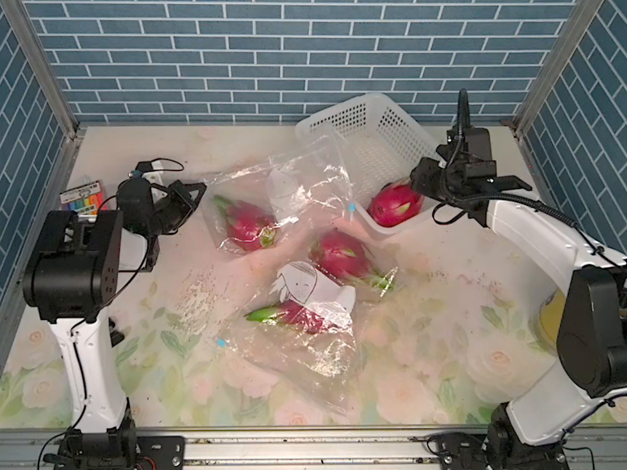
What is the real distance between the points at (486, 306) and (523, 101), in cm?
57.7
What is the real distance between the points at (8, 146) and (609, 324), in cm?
105.7
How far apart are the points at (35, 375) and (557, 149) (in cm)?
120.8
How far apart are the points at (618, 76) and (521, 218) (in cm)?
53.9
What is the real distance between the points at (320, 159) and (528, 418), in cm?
58.6
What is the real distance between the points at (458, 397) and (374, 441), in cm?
16.6
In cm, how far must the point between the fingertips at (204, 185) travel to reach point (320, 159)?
25.8
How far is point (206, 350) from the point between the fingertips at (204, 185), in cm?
33.5
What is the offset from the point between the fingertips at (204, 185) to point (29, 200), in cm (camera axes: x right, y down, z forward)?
-40.8, 3.6, 5.9
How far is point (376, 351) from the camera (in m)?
0.870
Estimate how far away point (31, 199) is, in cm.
108.6
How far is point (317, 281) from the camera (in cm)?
86.4
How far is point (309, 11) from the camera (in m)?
1.016
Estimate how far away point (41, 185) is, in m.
1.136
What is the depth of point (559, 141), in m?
1.127
